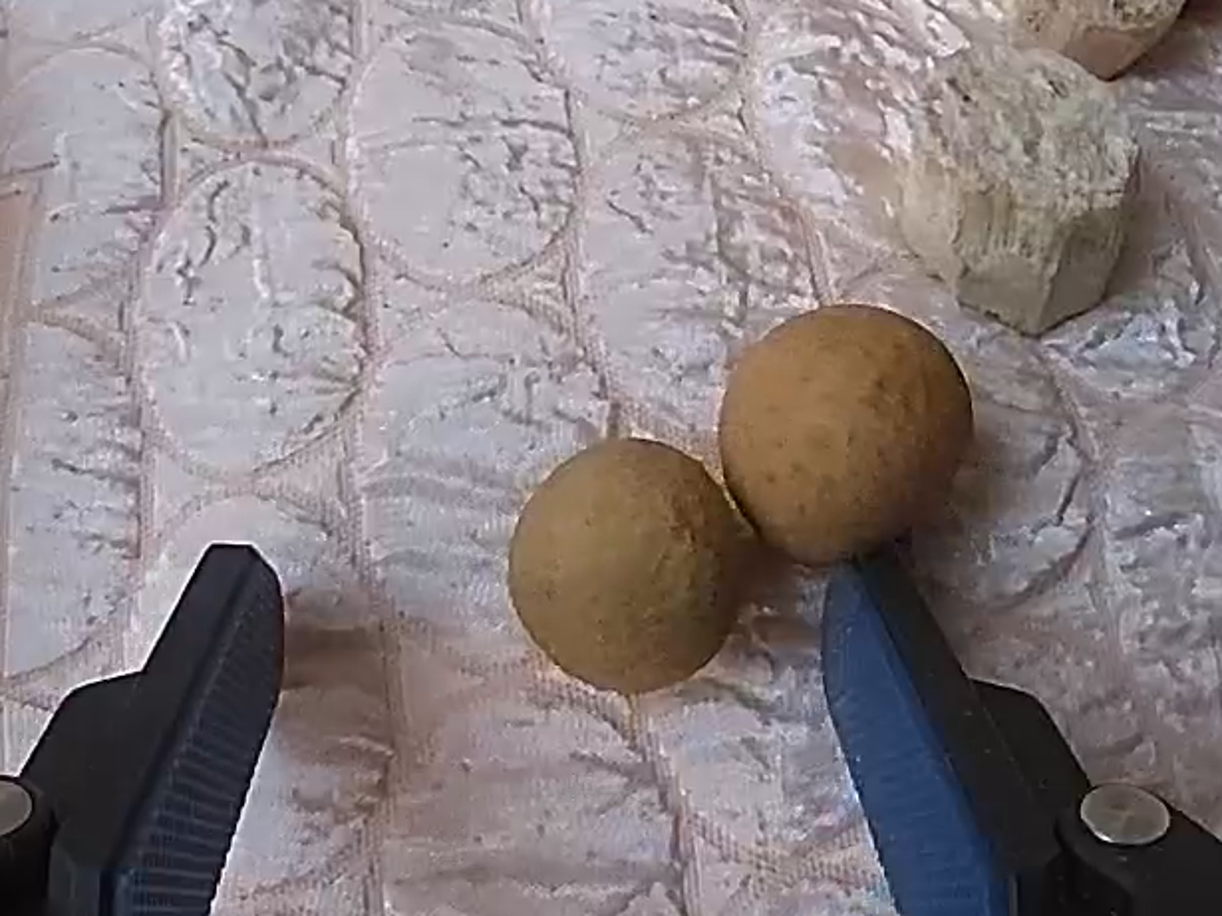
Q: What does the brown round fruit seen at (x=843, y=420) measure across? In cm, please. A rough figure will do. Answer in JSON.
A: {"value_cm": 3}
